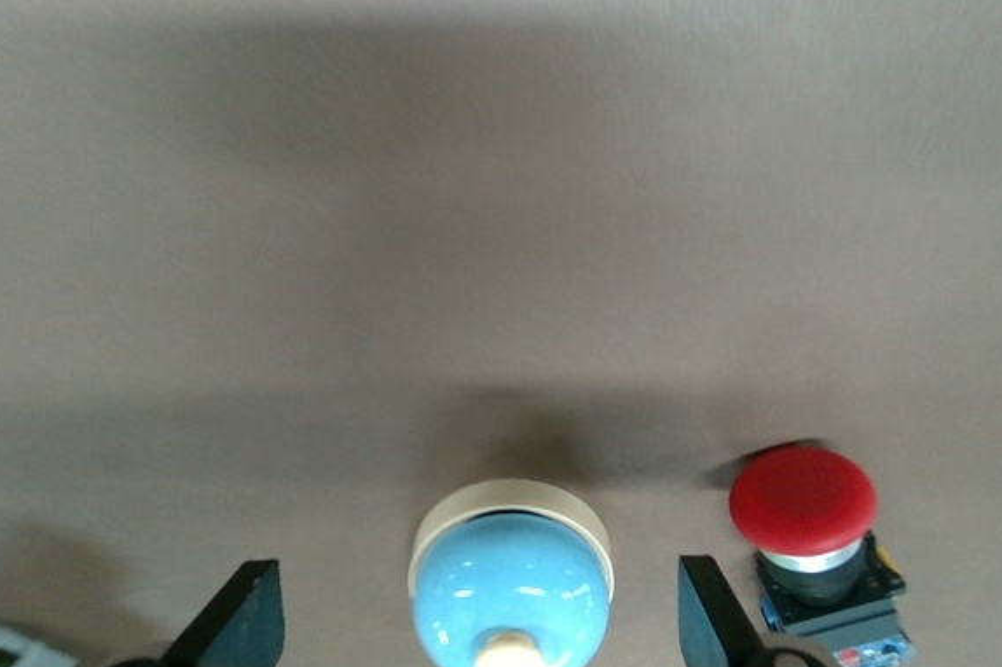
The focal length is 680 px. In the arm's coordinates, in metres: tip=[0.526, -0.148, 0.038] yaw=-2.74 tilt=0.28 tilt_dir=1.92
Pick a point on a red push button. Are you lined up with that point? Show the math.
Red push button: pixel (805, 505)
Spot straight below the gripper: (488, 466)
Error right in the picture ≈ 0.085 m
Error up in the picture ≈ 0.004 m
Picture right, in the arm's axes = (cos(yaw), sin(yaw)) = (cos(-2.74), sin(-2.74)) = (-0.920, -0.391)
Picture up, in the arm's axes = (-sin(yaw), cos(yaw)) = (0.391, -0.920)
Move = error right × picture right + error up × picture up = 0.085 × (-0.920, -0.391) + 0.004 × (0.391, -0.920) = (-0.077, -0.037) m
Target = tip + move = (0.526, -0.148) + (-0.077, -0.037) = (0.449, -0.185) m
Distance to move = √((-0.077)² + (-0.037)²) = 0.085 m
Lined up (within 0.02 m)? 0.085 ≥ 0.02, so no
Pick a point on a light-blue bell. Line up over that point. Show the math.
Light-blue bell: pixel (512, 587)
Spot straight below the gripper: (488, 466)
Error right in the picture ≈ 0.007 m
Error up in the picture ≈ -0.019 m
Picture right, in the arm's axes = (cos(yaw), sin(yaw)) = (cos(-2.74), sin(-2.74)) = (-0.920, -0.391)
Picture up, in the arm's axes = (-sin(yaw), cos(yaw)) = (0.391, -0.920)
Move = error right × picture right + error up × picture up = 0.007 × (-0.920, -0.391) + (-0.019) × (0.391, -0.920) = (-0.014, 0.015) m
Target = tip + move = (0.526, -0.148) + (-0.014, 0.015) = (0.512, -0.133) m
Distance to move = √((-0.014)² + 0.015²) = 0.021 m
Lined up already (within 0.02 m)? 0.021 ≥ 0.02, so no
